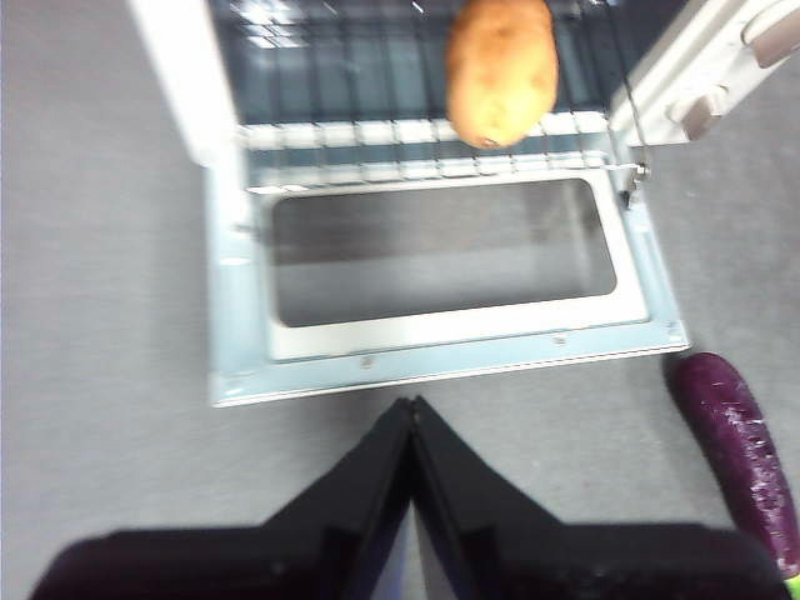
Along the approach axis only, how far from the fingertips to the eggplant?
A) 8.5 in B) 20.6 in C) 13.3 in D) 32.1 in
-> A
how far forward must the claw go to be level with the oven
A) 11.3 in B) 23.6 in C) 7.8 in D) 16.3 in
-> A
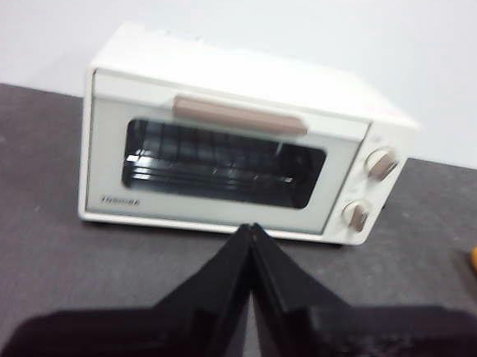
Along the approach axis only, how far from the fingertips to the handle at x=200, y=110?
A) 2.4 in B) 1.2 in C) 9.5 in D) 4.7 in
-> C
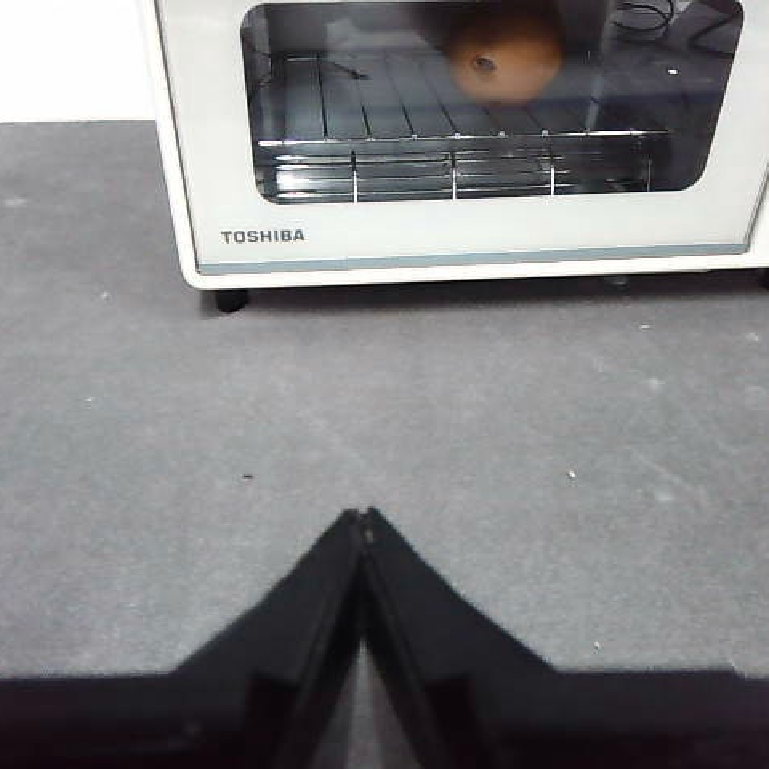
Along the approach axis only, how far from the fingertips to the oven?
A) 10.6 in B) 6.2 in
-> A
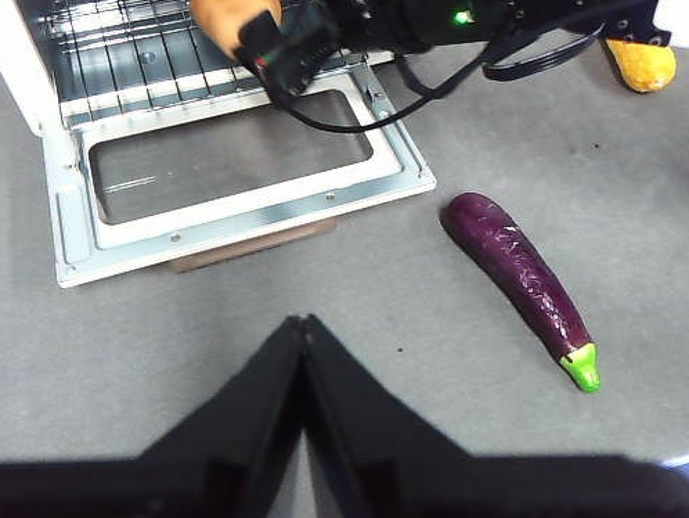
Along the approach axis only, how far from the fingertips to the eggplant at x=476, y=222?
A) 6.5 in B) 13.5 in C) 3.2 in
-> B
